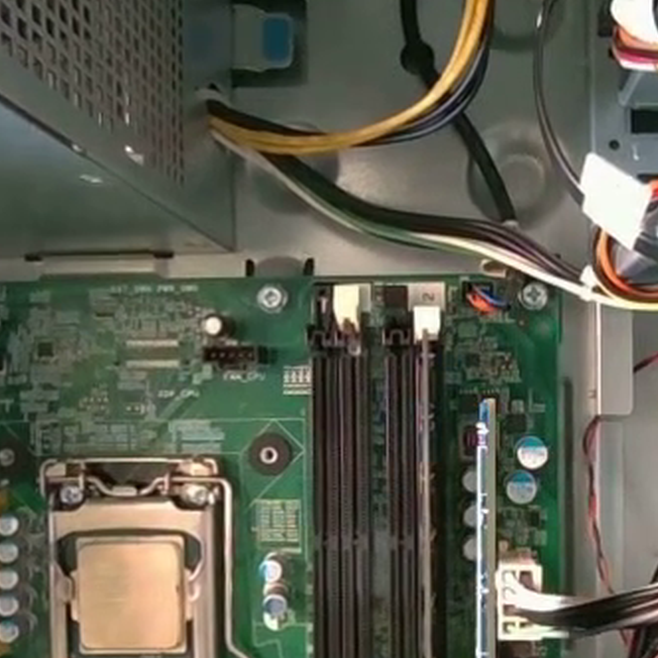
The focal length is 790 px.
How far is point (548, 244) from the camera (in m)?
0.229
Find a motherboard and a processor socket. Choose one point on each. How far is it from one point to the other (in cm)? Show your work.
Motherboard: pixel (125, 349), depth ≈ 22.2 cm
Processor socket: pixel (135, 597), depth ≈ 21.5 cm
Offset across the image ≈ 6.9 cm
Depth offset = 22.2 - 21.5 = 0.7 cm
Distance = √(offset across the image² + depth offset²) = √(6.9² + 0.7²) = 6.9 cm
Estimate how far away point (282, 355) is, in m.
0.220
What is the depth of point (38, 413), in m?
0.222
